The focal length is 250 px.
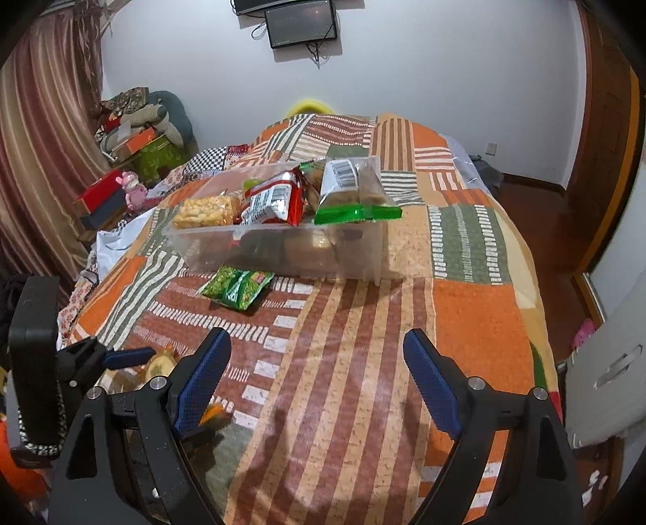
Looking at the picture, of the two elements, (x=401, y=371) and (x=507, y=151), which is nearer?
(x=401, y=371)

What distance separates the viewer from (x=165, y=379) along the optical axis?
6.9 centimetres

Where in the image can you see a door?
(598, 121)

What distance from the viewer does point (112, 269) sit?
40.7 cm

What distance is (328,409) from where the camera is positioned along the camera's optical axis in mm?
162

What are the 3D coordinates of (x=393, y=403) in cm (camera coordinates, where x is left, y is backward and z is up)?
(-5.7, -15.8, -9.9)

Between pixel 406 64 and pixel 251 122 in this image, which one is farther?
pixel 251 122

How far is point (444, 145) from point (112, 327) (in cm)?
80.3

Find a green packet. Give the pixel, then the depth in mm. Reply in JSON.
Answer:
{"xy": [238, 287], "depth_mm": 247}

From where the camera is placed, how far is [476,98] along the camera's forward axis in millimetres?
1068

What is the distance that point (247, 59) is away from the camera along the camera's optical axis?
1.116m

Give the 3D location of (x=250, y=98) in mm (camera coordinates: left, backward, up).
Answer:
(431, -1328, 1118)

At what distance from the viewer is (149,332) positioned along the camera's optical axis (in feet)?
0.774

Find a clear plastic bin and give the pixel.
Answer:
[355, 259]

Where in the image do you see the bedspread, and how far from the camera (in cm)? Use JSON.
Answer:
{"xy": [464, 323], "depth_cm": 19.6}

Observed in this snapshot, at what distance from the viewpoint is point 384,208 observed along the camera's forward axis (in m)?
0.196

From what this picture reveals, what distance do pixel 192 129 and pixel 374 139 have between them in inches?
61.01

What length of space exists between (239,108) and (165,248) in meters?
1.498

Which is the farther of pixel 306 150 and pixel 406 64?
pixel 406 64

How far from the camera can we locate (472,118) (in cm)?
118.2

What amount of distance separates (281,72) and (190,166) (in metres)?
0.833
